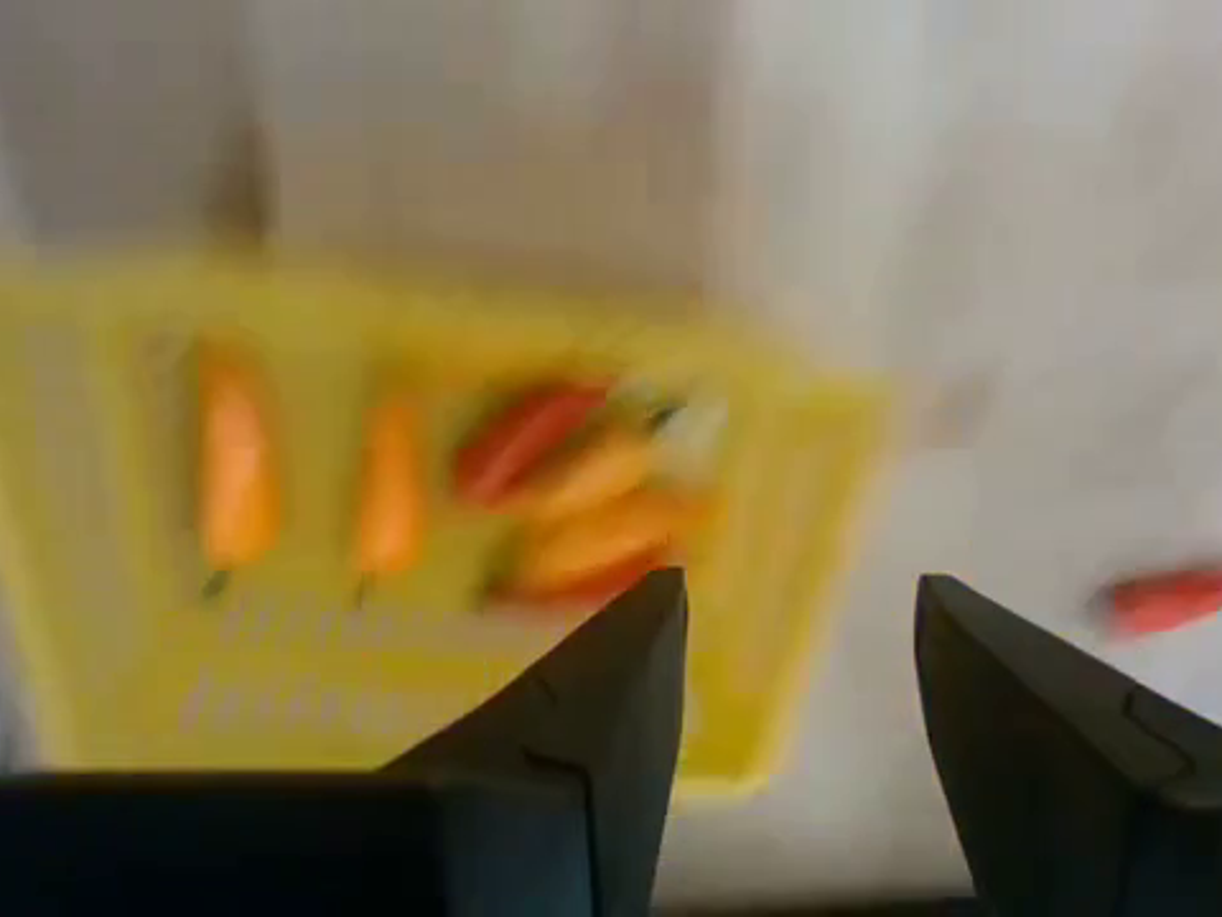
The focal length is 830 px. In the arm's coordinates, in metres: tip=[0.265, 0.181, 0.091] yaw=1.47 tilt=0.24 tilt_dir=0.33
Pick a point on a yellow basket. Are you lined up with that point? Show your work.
Yellow basket: pixel (398, 510)
Spot straight below the gripper: (736, 309)
Offset right in the picture: about -0.081 m
Offset up in the picture: about -0.040 m
Picture right, in the arm's axes = (cos(yaw), sin(yaw)) = (cos(1.47), sin(1.47)) = (0.101, 0.995)
Picture up, in the arm's axes = (-sin(yaw), cos(yaw)) = (-0.995, 0.101)
Move = offset right * picture right + offset up * picture up = -0.081 * (0.101, 0.995) + (-0.040) * (-0.995, 0.101) = (0.032, -0.085) m
Target = tip + move = (0.265, 0.181) + (0.032, -0.085) = (0.297, 0.096) m
Length of the move = sqrt(0.032^2 + (-0.085)^2) = 0.091 m
Lined up (within 0.02 m)? 0.091 >= 0.02, so no
